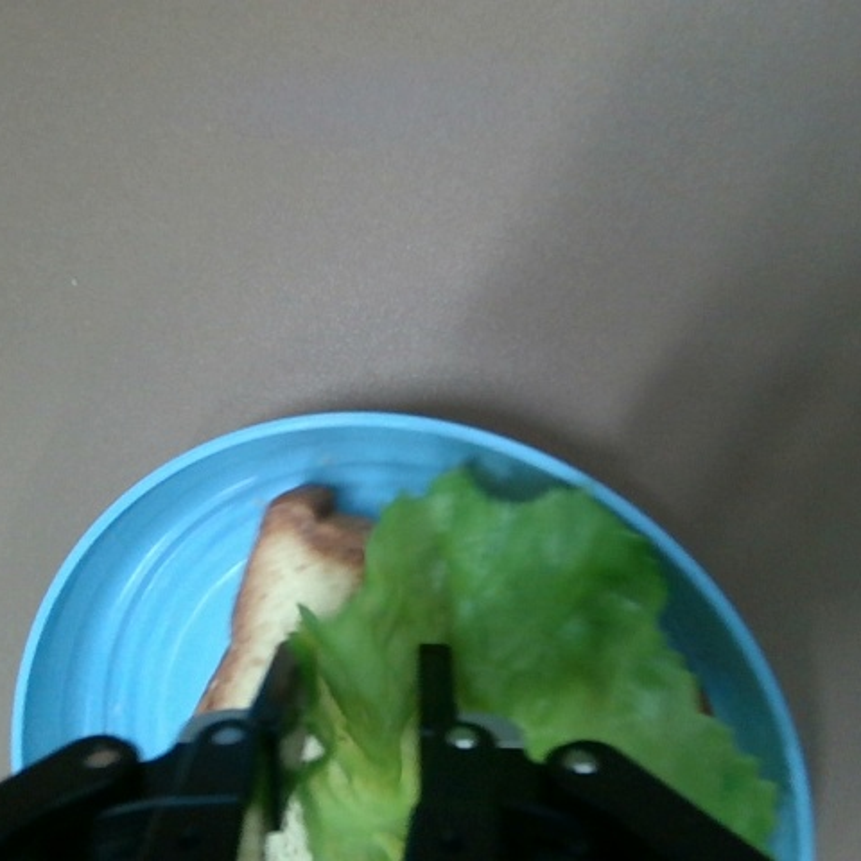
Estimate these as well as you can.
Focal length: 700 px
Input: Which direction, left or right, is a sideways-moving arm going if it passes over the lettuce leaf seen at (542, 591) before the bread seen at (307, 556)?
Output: left
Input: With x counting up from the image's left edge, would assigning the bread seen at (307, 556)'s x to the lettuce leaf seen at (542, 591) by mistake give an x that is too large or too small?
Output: too small
